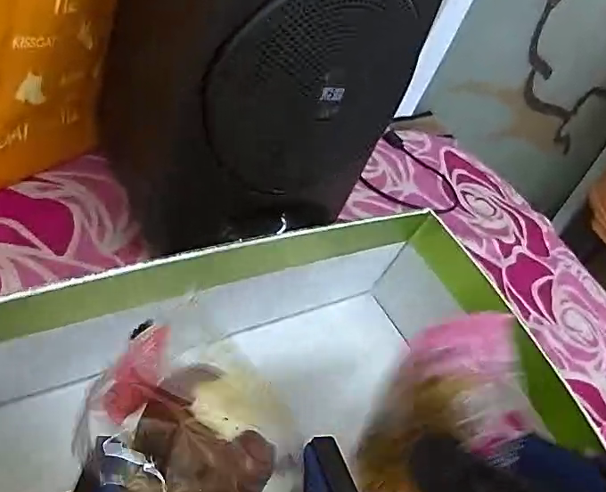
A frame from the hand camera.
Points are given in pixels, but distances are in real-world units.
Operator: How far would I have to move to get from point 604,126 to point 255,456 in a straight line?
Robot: 116.9 centimeters
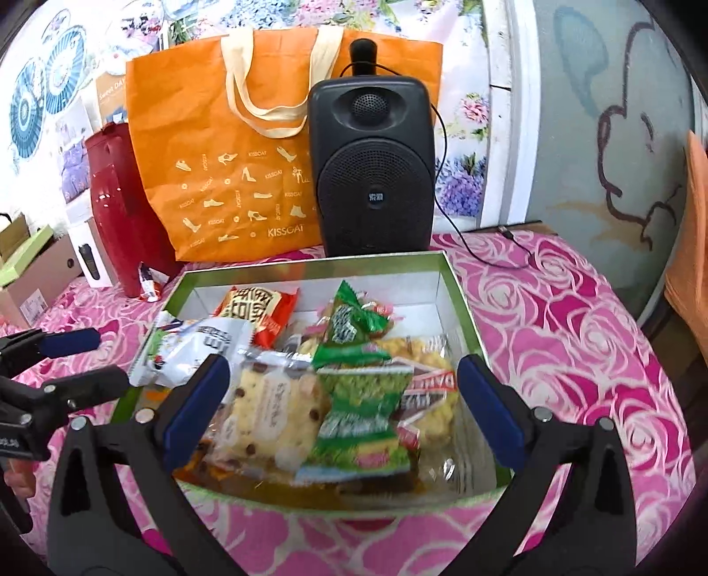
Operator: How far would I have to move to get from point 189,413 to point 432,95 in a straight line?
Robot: 39.1 centimeters
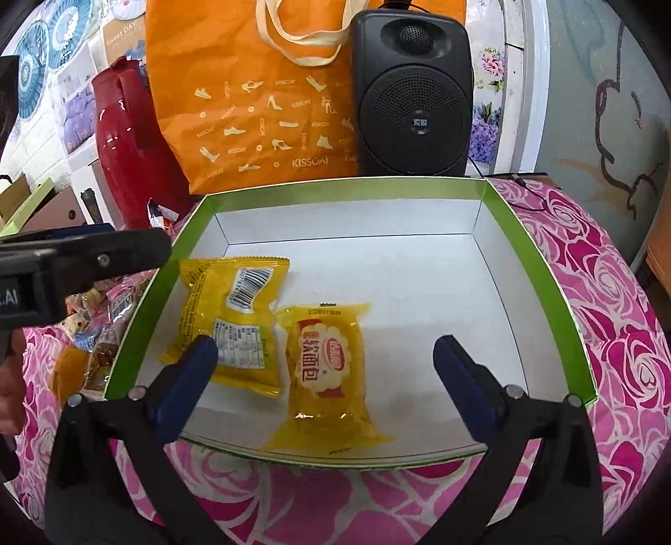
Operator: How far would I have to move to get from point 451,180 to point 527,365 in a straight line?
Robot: 16.9 centimeters
